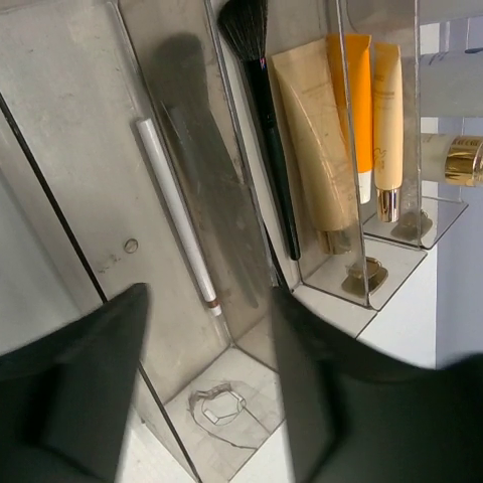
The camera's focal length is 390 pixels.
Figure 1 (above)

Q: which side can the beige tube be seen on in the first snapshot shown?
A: Right.
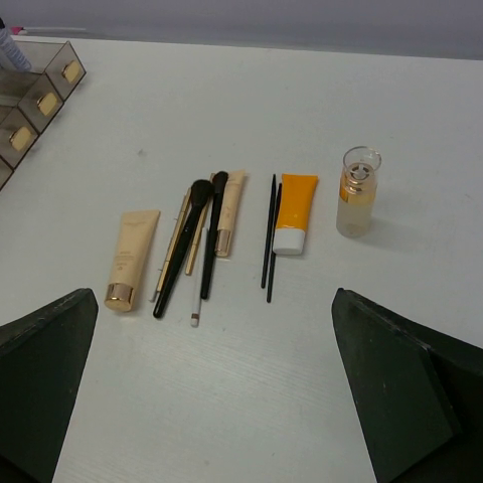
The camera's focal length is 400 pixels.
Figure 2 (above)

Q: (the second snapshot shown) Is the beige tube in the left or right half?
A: Left.
